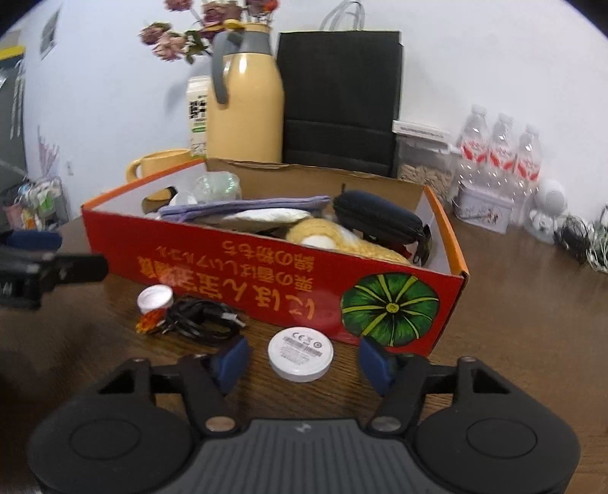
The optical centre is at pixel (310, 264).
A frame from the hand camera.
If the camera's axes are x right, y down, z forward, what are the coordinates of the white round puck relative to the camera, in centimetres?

(-0.3, 5.1, 16.5)

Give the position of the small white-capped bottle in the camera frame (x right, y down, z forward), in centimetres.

(-11.7, 2.1, 19.6)

